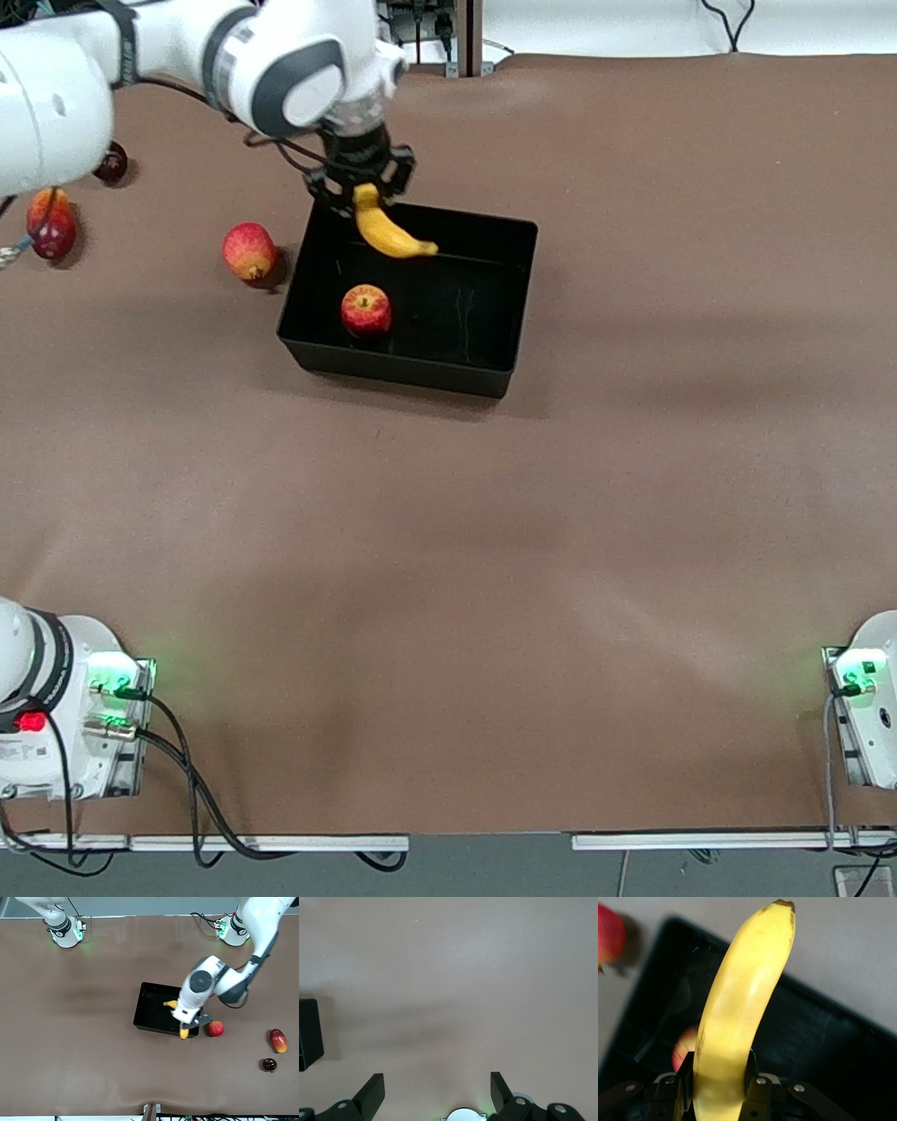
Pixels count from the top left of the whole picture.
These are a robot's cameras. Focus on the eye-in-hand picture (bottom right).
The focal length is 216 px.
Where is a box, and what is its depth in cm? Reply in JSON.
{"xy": [821, 1043], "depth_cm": 32.2}
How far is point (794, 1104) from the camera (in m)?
0.10
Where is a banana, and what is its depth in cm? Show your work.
Position in the image: (737, 1009)
Edges: (706, 999), (761, 1017)
Span in pixels = √((761 - 706)² + (1017 - 999)²) = 58 px
True span ≈ 3.3 cm
Distance = focal length × true span / span in pixels = 216 × 3.3 / 58 = 12.3 cm
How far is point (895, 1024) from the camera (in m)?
0.31
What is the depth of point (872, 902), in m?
0.28
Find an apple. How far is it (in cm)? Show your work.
Position in the image: (683, 1045)
Edges: (673, 1068), (697, 1025)
Span in pixels = √((697 - 673)² + (1068 - 1025)²) = 49 px
True span ≈ 6.2 cm
Distance = focal length × true span / span in pixels = 216 × 6.2 / 49 = 27.3 cm
